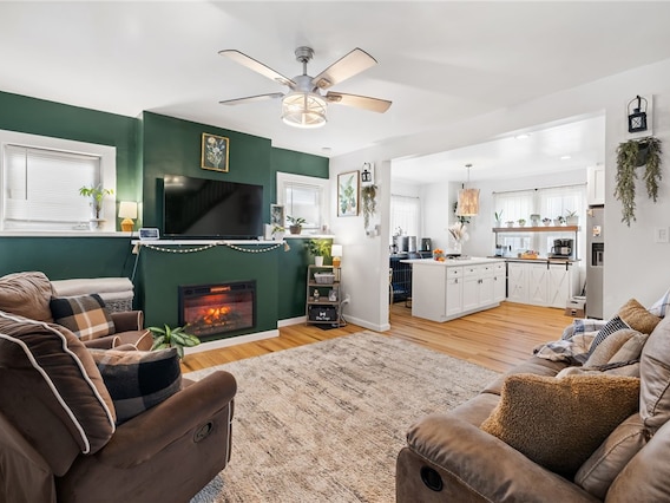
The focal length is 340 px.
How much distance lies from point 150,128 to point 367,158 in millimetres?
2734

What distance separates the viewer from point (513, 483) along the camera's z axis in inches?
35.0

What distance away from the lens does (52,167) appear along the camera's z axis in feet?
11.6

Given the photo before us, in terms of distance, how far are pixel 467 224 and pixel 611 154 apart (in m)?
5.41

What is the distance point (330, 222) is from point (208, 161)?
2166 mm

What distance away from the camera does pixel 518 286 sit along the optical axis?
675cm

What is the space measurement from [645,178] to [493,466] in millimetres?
2733

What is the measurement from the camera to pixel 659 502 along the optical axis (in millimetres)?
671

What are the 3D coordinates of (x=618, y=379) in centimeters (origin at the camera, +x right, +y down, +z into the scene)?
(83, 37, 97)

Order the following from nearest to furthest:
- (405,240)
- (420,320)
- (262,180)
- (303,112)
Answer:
(303,112) < (262,180) < (420,320) < (405,240)

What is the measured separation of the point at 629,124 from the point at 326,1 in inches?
96.7

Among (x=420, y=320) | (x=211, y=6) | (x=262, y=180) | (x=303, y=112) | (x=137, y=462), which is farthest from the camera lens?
(x=420, y=320)

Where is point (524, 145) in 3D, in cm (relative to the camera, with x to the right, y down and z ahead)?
(280, -155, 494)

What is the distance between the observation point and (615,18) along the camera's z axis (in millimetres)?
1988

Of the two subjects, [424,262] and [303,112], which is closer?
[303,112]

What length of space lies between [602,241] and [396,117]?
3257 millimetres

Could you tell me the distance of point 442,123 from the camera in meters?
3.84

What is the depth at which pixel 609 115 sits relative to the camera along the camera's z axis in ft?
8.91

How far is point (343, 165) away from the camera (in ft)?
17.6

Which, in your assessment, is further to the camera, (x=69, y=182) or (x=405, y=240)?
(x=405, y=240)

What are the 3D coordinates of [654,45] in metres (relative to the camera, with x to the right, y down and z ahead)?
(2.17, -1.39, 2.25)

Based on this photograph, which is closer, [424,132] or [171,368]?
[171,368]

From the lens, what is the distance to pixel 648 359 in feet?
3.01
